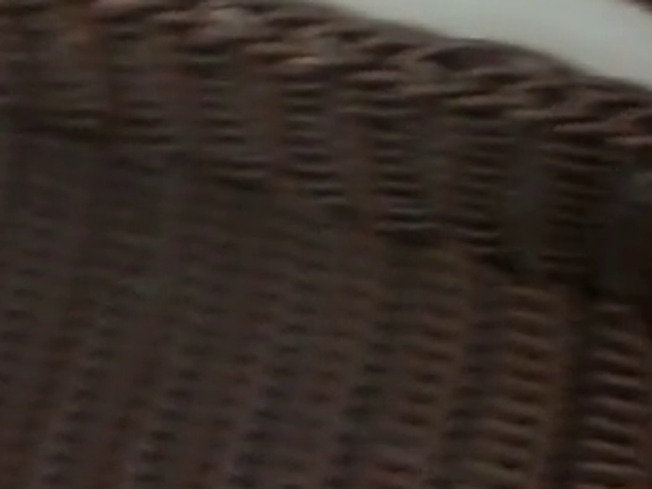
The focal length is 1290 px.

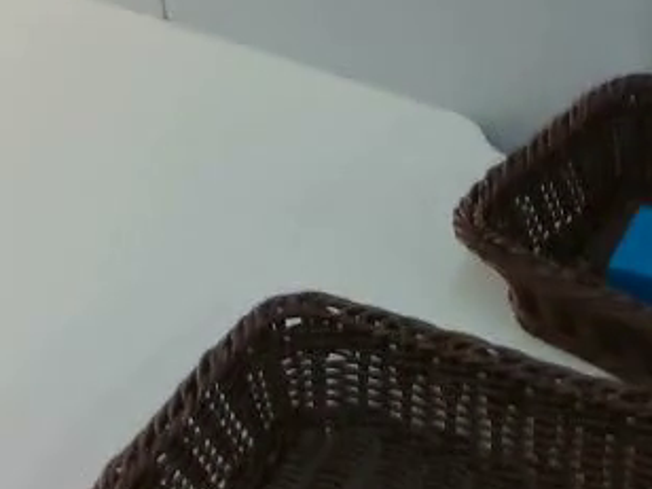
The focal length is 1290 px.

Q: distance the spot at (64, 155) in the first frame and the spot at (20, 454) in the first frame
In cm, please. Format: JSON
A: {"answer_cm": 7.8}
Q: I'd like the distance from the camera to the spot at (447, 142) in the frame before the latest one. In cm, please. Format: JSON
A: {"answer_cm": 29.4}
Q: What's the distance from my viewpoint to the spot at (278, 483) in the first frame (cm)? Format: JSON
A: {"answer_cm": 30.8}
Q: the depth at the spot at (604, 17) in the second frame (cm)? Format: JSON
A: {"answer_cm": 75.3}
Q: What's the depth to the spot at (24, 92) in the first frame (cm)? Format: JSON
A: {"answer_cm": 33.4}
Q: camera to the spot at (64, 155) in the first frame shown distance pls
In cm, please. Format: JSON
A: {"answer_cm": 33.7}
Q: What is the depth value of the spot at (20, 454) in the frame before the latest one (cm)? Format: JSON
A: {"answer_cm": 31.6}
